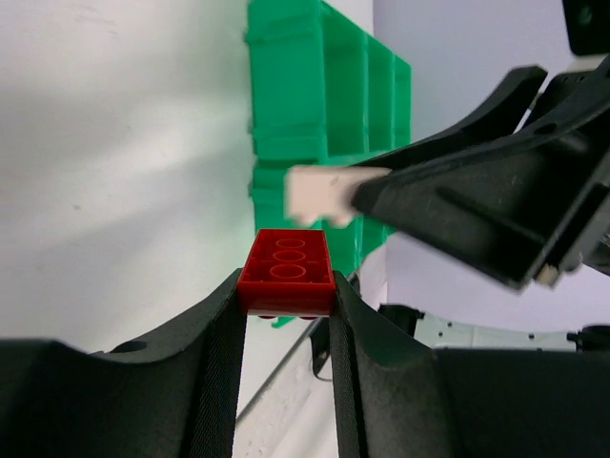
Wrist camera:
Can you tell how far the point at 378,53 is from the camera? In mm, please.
Approx. 503 millimeters

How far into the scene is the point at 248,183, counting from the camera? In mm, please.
Approx. 378 millimeters

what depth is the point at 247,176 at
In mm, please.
Approx. 377 millimeters

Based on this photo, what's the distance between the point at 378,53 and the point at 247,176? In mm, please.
Approx. 274 millimeters

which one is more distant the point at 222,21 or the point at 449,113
The point at 449,113

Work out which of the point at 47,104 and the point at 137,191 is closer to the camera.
The point at 47,104

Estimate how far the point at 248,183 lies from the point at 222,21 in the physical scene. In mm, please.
Approx. 146 millimeters

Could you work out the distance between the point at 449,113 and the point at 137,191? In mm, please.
Approx. 599 millimeters

